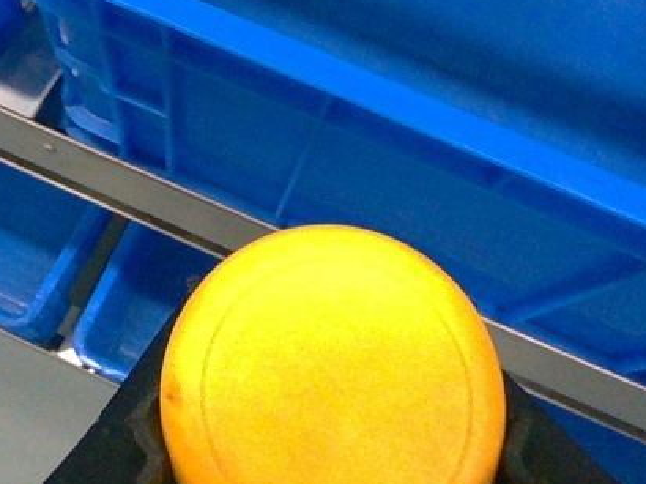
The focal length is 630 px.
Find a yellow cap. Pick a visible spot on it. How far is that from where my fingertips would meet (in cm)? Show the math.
Where the fingertips would meet: pixel (304, 313), depth ≈ 10.1 cm
Yellow cap: pixel (334, 383), depth ≈ 6.6 cm
Forward = object depth - fingertip depth = 6.6 - 10.1 = -3.5 cm
Right of the fingertips ≈ 0.0 cm
Down from the fingertips ≈ -0.1 cm
Total distance = √(forward² + right² + down²) = √((-3.5)² + 0.0² + (-0.1)²) = 3.5 cm
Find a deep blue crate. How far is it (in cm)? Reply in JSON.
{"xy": [424, 11], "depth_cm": 45.0}
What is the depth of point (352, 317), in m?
0.069
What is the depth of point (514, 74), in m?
0.438
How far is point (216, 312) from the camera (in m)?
0.071
